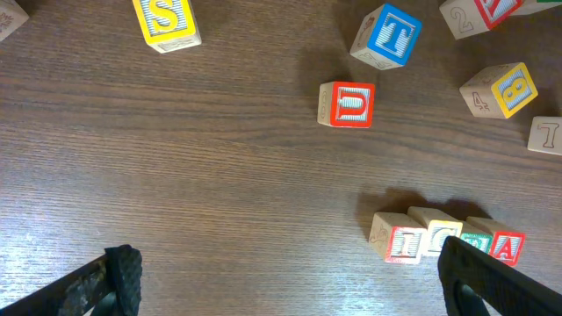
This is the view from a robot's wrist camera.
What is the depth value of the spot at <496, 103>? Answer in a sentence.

It's about 21.0 cm away.

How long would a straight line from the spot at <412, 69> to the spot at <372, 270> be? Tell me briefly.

~17.5 cm

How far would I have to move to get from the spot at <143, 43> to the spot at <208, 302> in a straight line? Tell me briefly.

About 20.6 cm apart.

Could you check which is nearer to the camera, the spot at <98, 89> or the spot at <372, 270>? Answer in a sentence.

The spot at <98, 89> is the nearer one.

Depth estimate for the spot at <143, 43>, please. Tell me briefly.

Estimated at 19.3 cm.

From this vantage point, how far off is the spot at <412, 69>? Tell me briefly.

Roughly 22.5 cm.

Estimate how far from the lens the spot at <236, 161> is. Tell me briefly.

Depth: 21.8 cm.

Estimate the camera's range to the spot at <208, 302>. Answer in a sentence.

I'd say 23.7 cm.

